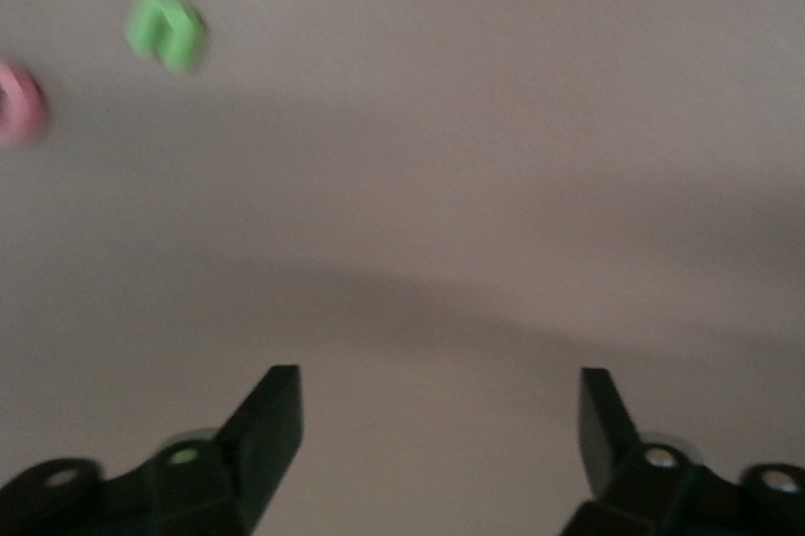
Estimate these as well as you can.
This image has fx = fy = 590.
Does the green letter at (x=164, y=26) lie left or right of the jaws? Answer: left
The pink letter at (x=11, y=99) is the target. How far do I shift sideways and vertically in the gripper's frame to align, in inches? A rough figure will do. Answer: 7 left, then 4 up
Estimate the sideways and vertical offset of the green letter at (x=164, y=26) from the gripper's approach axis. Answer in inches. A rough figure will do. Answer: 5 left, then 5 up
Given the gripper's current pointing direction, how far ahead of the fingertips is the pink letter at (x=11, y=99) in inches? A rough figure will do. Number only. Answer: 3
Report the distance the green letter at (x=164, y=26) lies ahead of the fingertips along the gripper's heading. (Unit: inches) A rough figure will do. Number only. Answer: 3
